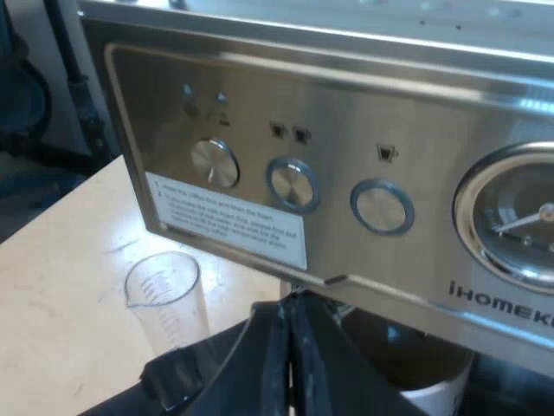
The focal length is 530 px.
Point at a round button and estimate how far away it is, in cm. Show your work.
Location: (214, 160)
Edge pixels: (196, 142), (235, 182)
Size in pixels = √((235 - 196)² + (182 - 142)²) = 56 px
Real size ≈ 1.9 cm
Distance = focal length × real size / size in pixels = 530 × 1.9 / 56 = 18.0 cm
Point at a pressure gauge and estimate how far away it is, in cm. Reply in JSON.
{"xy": [505, 197], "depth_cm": 13.9}
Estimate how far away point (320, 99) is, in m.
0.146
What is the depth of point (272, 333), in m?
0.098
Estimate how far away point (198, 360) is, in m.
0.210
